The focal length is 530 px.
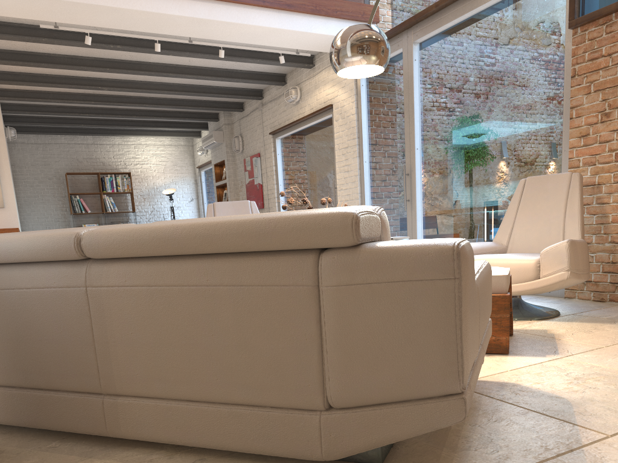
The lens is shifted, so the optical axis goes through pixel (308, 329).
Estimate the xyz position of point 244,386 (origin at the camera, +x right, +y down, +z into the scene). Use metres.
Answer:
(-0.19, 0.17, 1.53)

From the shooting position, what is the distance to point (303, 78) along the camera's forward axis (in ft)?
24.8

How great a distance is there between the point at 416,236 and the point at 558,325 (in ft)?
9.25

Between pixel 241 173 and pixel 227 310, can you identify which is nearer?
pixel 227 310

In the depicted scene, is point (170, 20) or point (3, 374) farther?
point (170, 20)

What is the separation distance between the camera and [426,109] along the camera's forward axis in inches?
220

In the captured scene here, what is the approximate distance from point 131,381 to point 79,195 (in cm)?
1135

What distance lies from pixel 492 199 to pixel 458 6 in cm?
183

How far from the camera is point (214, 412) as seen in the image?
1.58 metres

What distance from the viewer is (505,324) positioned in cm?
266

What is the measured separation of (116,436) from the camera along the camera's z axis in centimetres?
176

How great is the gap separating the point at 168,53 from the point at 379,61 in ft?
15.5

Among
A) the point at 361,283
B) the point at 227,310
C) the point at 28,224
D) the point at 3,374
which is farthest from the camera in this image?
the point at 28,224

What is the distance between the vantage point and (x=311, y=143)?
25.7 ft

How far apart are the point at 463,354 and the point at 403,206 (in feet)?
16.9

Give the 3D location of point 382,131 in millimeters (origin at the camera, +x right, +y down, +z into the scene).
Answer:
(885, -2378, 6301)

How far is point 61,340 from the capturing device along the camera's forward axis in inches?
69.3

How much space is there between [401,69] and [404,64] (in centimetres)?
15

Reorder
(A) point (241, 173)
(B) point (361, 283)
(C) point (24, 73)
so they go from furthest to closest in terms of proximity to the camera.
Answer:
(A) point (241, 173) → (C) point (24, 73) → (B) point (361, 283)

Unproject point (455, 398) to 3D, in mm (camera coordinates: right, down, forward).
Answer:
(363, 172, 1301)

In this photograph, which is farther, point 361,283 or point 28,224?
point 28,224

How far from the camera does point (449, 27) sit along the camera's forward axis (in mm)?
5153

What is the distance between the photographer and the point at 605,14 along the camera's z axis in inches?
145
